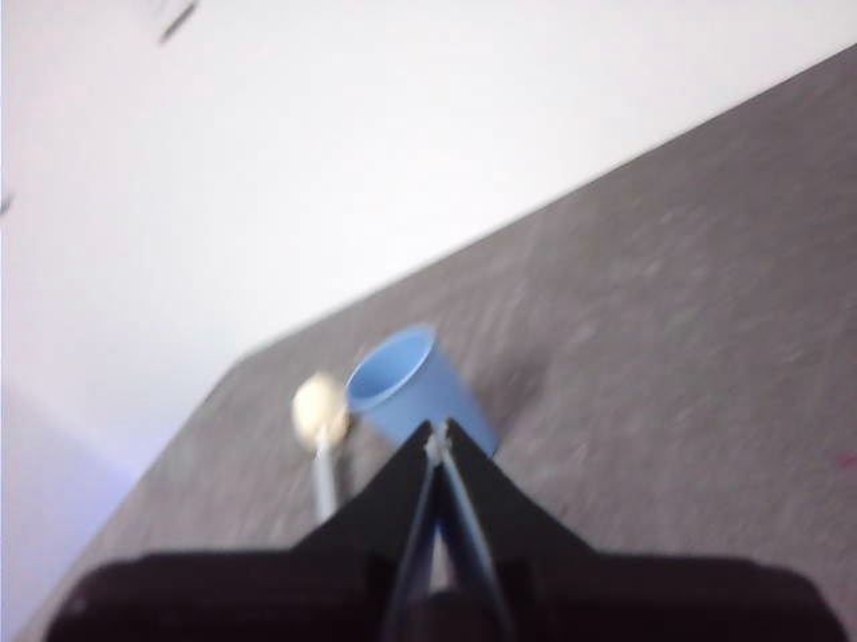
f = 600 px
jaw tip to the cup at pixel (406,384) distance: 28.2 cm.
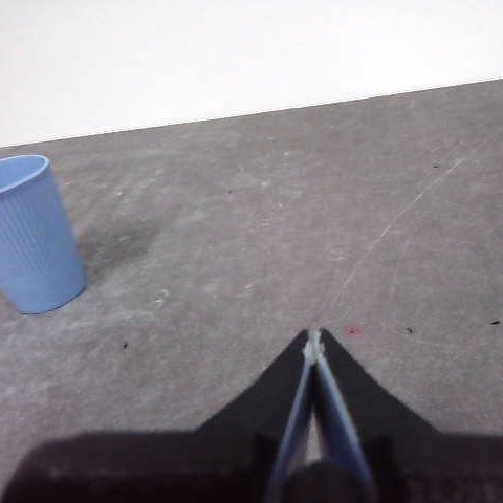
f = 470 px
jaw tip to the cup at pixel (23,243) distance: 29.5 cm.
